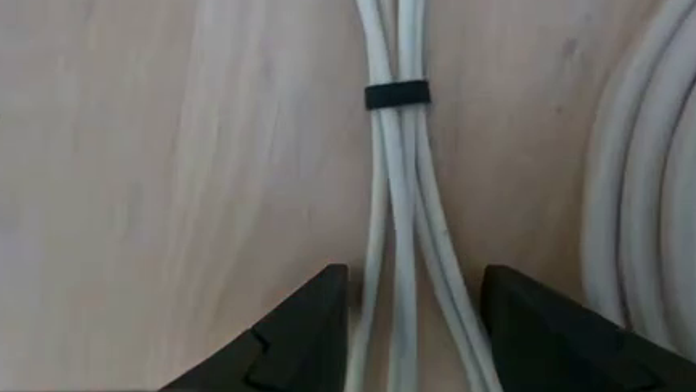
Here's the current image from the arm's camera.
Could you estimate how far pixel (399, 18) is from the camera in inches? No need to be exact. Digits only. -> 4
How far into the scene is pixel (188, 174), counting from the camera in inches? No need to be exact. Digits only. -> 4
Give me the range from the camera to pixel (626, 137). [inches] No need to be exact. Digits only. -> 4
Quick one: depth of pixel (151, 328) in inches? No need to be exact. Digits only. -> 4
Tell me how far into the scene pixel (253, 97) sits, measured from the camera. [inches] No need to be exact. Digits only. -> 4
What's the distance to pixel (338, 336) from the camera position in inches? No need to be exact. Digits only. -> 3
